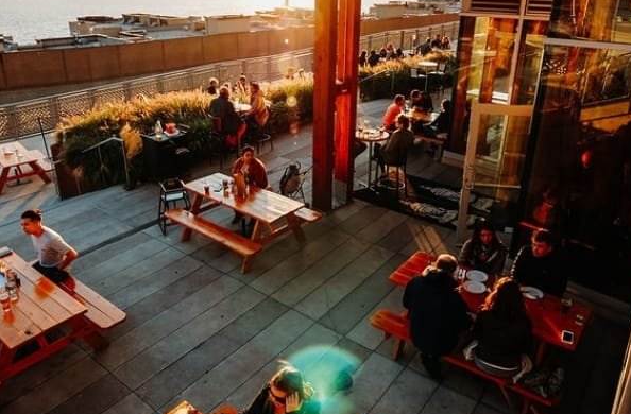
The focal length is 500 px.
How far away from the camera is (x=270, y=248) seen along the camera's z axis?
8059mm

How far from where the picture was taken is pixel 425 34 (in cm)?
2785

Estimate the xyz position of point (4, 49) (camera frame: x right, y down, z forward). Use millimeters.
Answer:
(-19728, -10004, 29783)

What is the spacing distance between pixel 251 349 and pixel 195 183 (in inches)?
136

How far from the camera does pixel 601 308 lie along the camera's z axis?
687 cm

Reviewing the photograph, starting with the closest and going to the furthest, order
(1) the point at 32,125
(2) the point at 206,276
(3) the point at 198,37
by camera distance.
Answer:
(2) the point at 206,276, (1) the point at 32,125, (3) the point at 198,37

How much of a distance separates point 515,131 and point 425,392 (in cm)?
483

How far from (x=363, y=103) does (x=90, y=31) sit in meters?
40.4

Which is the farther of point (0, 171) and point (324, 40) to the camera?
point (0, 171)

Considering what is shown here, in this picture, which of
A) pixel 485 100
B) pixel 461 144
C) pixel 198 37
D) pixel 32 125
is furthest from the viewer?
pixel 198 37

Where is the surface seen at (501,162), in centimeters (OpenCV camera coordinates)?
(312, -78, 868)

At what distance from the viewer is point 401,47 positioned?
77.0ft

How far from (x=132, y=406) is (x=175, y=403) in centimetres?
44

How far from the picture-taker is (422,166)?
1157 centimetres

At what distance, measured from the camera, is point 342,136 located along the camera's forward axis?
928 cm

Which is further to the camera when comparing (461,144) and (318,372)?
(461,144)

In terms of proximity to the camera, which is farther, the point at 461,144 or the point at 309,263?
the point at 461,144

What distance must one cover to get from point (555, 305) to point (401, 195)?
464cm

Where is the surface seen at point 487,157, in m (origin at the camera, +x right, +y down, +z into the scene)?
(2.88, -0.87, 8.70)

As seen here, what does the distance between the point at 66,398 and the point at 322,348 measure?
2.78 m

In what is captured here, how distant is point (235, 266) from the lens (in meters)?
7.54

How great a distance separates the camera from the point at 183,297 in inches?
269

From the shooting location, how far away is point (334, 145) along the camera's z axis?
29.9 ft
